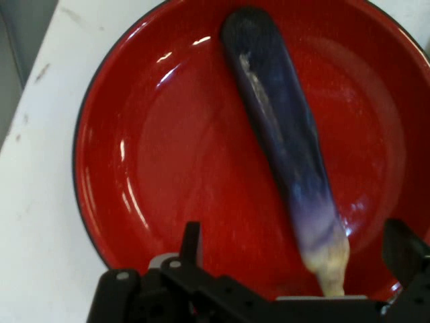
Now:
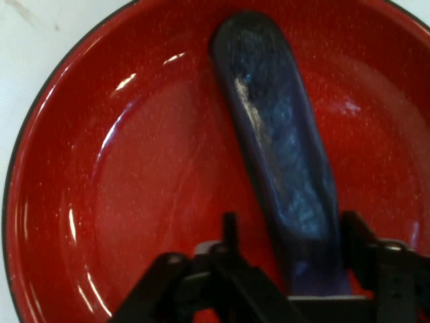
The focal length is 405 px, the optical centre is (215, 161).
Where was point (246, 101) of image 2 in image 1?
[248, 71]
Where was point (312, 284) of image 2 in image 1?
[300, 201]
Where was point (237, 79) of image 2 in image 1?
[241, 55]
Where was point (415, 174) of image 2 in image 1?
[380, 124]
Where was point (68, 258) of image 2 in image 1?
[120, 197]
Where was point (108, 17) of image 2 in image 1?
[143, 16]
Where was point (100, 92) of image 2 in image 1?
[137, 74]
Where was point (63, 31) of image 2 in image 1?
[106, 31]
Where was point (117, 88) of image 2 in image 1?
[150, 70]
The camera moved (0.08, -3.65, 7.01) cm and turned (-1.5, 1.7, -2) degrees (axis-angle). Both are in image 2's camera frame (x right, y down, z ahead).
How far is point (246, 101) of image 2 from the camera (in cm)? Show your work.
In image 1: (248, 71)
Lens distortion: small
Without the rotation = (248, 71) rotated by (1.5, -1.7, 2) degrees = (239, 61)
Disparity in y = 61 - 101 = -40 px
Pixels from centre = 61 - 161 = -100 px
Depth = (focal length * move down - pixels from centre * move ahead) / disparity = (405 * (-3.65) - (-100) * 7.01) / (-40) = (-1478.25 - (-701)) / (-40) = -777.25 / (-40) = 19.4 cm
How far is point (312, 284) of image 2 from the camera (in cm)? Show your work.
In image 1: (300, 201)
Lens distortion: small
Without the rotation = (300, 201) rotated by (1.5, -1.7, 2) degrees = (286, 193)
Disparity in y = 193 - 284 = -91 px
Pixels from centre = 193 - 161 = 32 px
Depth = (focal length * move down - pixels from centre * move ahead) / disparity = (405 * (-3.65) - 32 * 7.01) / (-91) = (-1478.25 - 224.32) / (-91) = -1702.57 / (-91) = 18.7 cm
